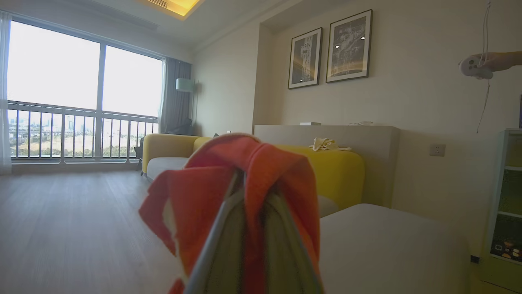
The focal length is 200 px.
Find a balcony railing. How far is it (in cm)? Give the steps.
Location: (62, 133)
Endpoints: (78, 159), (83, 109)
Size in pixels = √((83 − 78)² + (159 − 109)²) = 50 px
Physical size ≈ 71.4 cm
Depth = focal length × physical size / size in pixels = 200 × 71.4 / 50 = 285.6 cm
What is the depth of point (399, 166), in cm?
149.0
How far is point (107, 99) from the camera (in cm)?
294.4
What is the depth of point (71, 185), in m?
2.115
